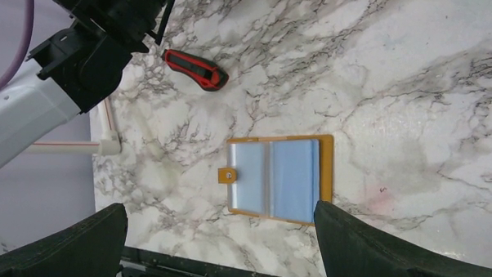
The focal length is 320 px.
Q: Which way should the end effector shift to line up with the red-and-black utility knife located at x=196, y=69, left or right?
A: left
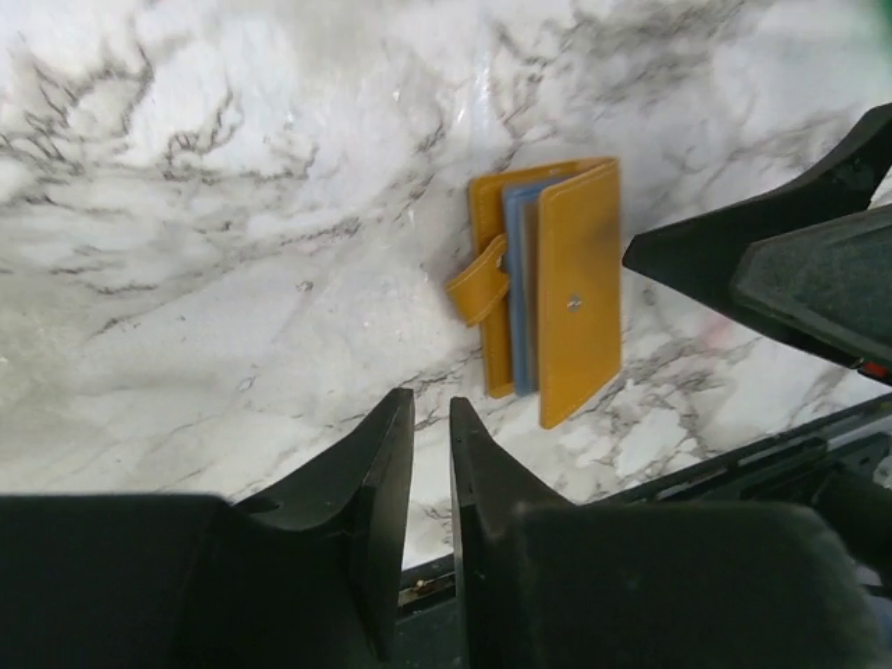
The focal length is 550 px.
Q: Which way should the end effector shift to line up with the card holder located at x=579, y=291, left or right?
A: right
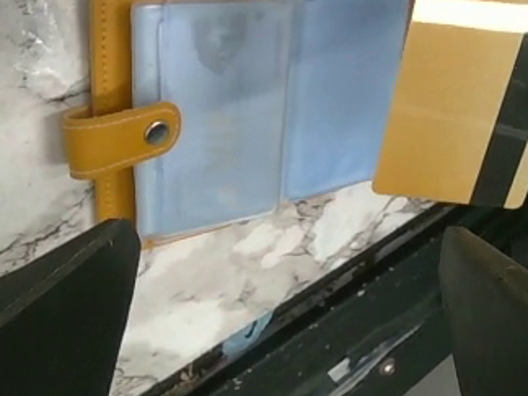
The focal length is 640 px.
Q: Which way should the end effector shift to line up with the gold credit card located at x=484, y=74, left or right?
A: right
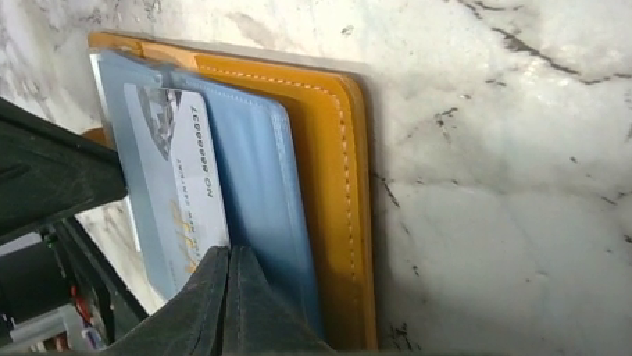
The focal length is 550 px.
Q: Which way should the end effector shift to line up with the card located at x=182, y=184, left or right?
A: left
